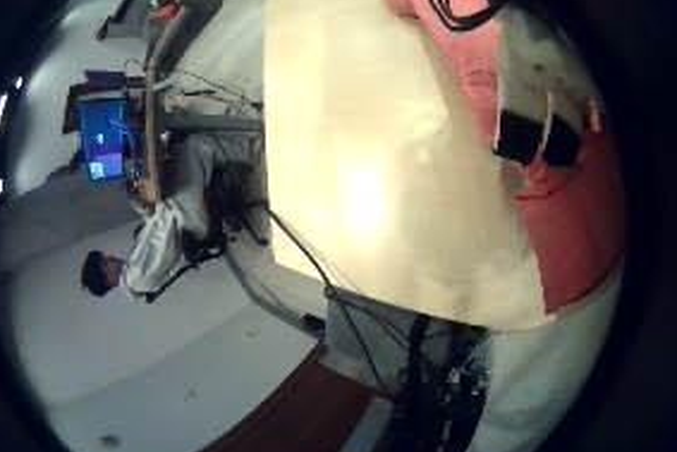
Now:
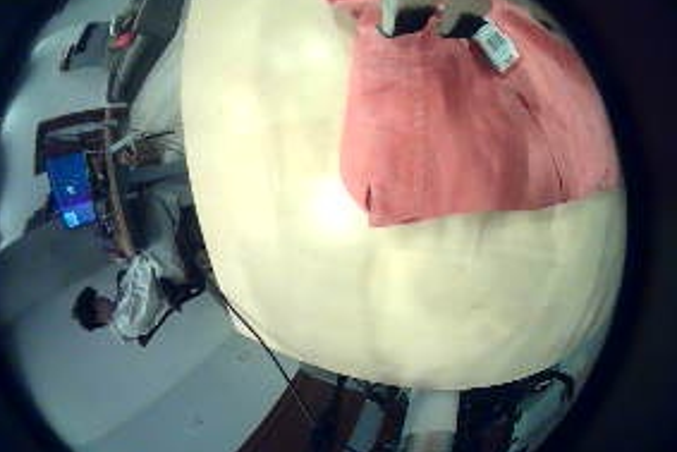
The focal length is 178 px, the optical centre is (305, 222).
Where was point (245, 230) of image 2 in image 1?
[335, 89]
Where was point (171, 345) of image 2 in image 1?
[179, 310]
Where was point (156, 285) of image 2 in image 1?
[176, 236]
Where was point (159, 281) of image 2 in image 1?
[179, 231]
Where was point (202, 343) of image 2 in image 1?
[212, 312]
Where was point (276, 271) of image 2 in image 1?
[371, 131]
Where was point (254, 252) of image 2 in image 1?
[343, 113]
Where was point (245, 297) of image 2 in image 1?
[307, 193]
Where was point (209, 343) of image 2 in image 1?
[219, 313]
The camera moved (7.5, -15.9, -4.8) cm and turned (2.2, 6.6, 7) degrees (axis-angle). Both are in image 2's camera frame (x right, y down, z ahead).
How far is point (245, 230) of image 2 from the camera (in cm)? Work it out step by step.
Same point in image 1: (335, 89)
Lens distortion: too large to triangulate
Depth: about 22.9 cm
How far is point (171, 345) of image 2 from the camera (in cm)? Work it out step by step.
Same point in image 1: (179, 310)
Lens distortion: too large to triangulate
Depth: about 123.7 cm
